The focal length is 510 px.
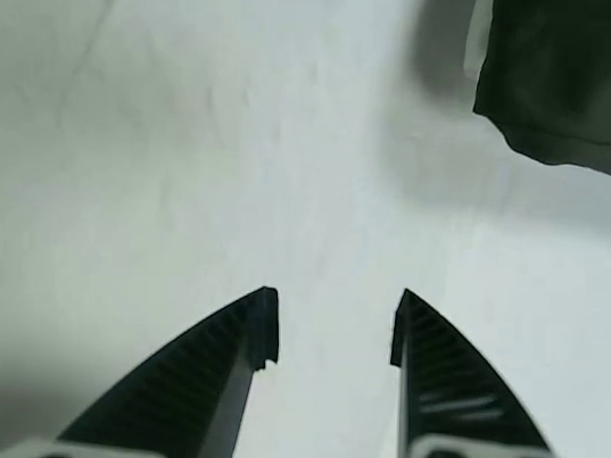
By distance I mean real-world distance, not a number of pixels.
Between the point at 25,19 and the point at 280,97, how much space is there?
0.362 feet

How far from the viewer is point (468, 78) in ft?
0.772

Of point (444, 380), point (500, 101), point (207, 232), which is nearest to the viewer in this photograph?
point (444, 380)

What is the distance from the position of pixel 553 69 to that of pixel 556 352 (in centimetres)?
13.8

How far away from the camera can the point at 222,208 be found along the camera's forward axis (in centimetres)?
22.9

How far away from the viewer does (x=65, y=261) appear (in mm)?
224

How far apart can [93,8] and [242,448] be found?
204mm

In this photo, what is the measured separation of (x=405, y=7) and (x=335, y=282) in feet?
0.419

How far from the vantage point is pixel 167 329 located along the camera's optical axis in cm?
23.0

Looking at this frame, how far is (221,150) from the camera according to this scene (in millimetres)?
227

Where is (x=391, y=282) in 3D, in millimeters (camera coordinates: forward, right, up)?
(239, 40, -25)

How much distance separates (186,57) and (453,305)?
16.5 cm

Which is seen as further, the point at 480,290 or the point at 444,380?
the point at 480,290

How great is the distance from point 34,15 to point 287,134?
116 mm

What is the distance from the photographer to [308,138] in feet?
0.756

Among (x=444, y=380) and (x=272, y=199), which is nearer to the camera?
(x=444, y=380)

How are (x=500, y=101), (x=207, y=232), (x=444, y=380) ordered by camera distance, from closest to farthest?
(x=444, y=380)
(x=500, y=101)
(x=207, y=232)

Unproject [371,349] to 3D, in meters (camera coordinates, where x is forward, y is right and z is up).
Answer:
(0.239, 0.031, -0.056)

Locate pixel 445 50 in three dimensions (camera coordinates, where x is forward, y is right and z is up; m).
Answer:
(0.233, 0.063, 0.081)

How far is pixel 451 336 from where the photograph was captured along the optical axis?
4.45 inches

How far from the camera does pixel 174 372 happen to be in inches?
4.00

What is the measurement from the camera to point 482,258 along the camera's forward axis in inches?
9.51
